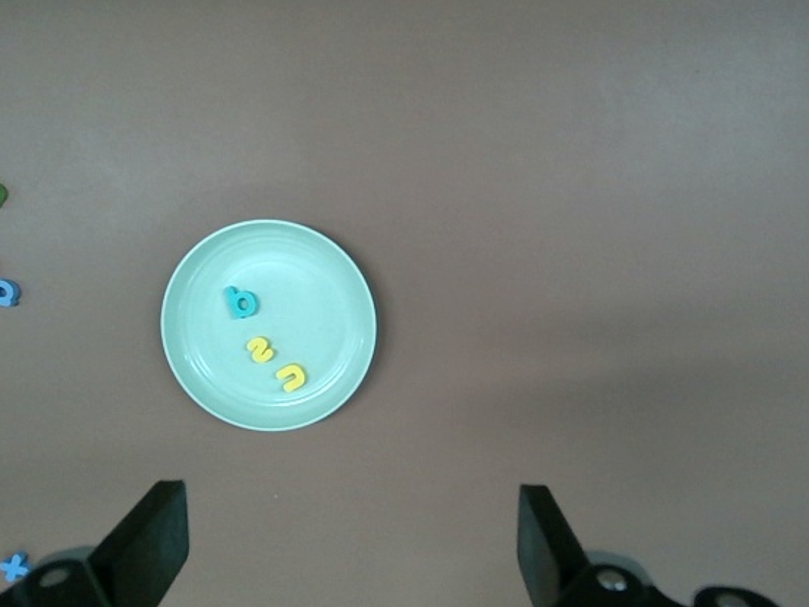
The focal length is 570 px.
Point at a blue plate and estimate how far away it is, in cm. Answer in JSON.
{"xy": [315, 307], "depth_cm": 53.8}
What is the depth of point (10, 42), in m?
0.508
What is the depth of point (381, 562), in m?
0.580
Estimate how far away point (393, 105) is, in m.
0.523
